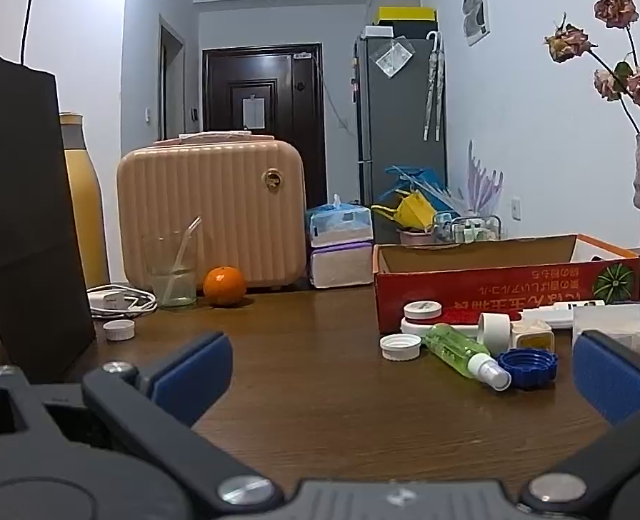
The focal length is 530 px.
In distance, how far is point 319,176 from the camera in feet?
16.771

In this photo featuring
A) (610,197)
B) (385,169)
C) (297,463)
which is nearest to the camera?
(297,463)

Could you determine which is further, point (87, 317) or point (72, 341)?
point (87, 317)

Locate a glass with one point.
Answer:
(170,273)

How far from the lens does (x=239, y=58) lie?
4.926 m

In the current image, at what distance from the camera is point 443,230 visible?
8.589 feet

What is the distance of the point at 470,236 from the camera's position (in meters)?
2.367

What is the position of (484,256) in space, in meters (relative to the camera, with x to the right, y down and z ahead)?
(0.257, -0.003, 0.810)

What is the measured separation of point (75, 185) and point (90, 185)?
3.8cm

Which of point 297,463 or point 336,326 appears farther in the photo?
point 336,326

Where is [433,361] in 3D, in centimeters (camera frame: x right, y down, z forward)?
(10.9, 10.1, 51.2)

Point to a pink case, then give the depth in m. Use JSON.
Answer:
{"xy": [212, 213], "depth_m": 0.824}

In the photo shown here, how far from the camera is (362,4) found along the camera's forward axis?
4.802 metres

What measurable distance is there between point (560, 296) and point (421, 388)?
24.5 centimetres

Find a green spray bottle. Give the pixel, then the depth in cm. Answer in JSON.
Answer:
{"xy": [465, 356], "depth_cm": 45.6}

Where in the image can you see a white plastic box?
(616, 326)

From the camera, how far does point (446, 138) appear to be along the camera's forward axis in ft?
10.952

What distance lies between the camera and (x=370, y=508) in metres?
0.059

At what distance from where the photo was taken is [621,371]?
0.105 meters

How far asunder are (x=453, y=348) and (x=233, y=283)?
388mm

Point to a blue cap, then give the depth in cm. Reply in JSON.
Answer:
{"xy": [527, 368], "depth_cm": 42.0}

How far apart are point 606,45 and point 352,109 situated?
379.5 centimetres

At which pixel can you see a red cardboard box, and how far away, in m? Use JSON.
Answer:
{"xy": [506, 282], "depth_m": 0.592}
